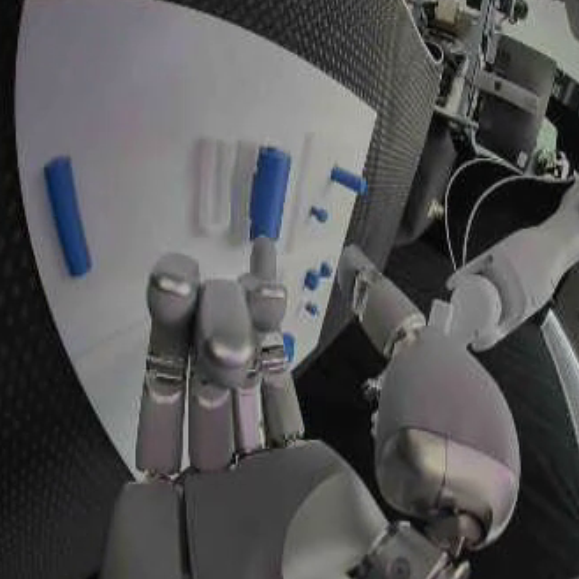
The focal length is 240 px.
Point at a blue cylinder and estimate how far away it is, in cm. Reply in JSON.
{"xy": [275, 166], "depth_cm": 15.9}
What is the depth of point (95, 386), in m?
0.132
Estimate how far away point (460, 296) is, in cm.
30.1
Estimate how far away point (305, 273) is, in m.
0.327
